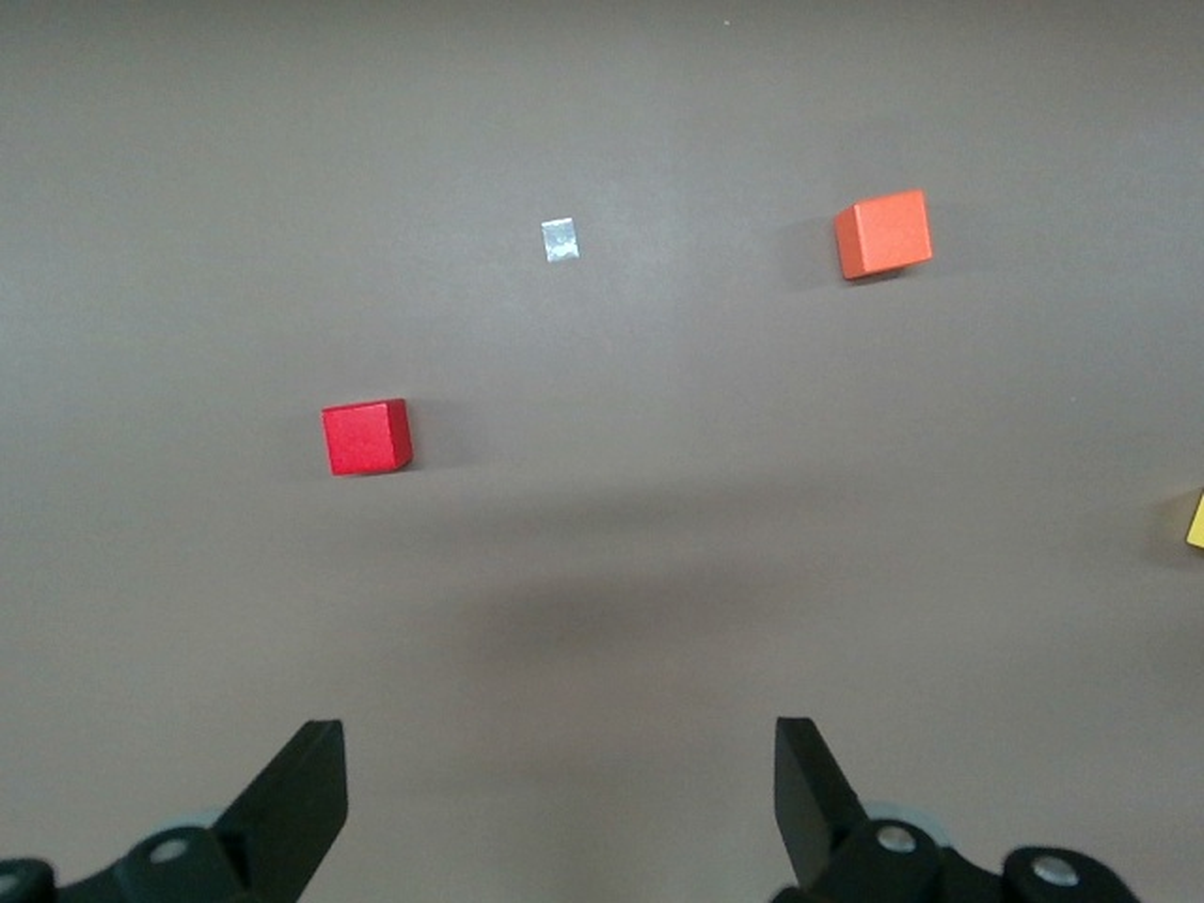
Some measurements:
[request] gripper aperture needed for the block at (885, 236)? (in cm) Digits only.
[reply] 6.2
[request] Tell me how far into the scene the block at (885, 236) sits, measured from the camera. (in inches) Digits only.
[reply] 20.2
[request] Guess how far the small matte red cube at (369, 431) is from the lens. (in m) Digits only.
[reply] 0.525
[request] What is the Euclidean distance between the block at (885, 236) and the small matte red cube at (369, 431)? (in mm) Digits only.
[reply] 393
